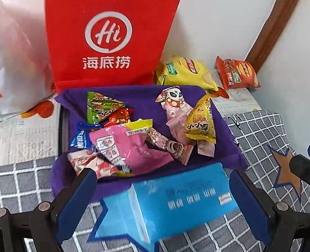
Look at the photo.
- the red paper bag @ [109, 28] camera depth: 25.9 centimeters.
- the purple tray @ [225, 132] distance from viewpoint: 35.1 centimeters.
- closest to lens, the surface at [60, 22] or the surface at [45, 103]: The surface at [60, 22].
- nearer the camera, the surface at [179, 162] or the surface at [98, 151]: The surface at [98, 151].
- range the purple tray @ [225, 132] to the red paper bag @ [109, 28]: 30.8 centimeters.
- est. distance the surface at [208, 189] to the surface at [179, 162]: 8.9 centimeters.
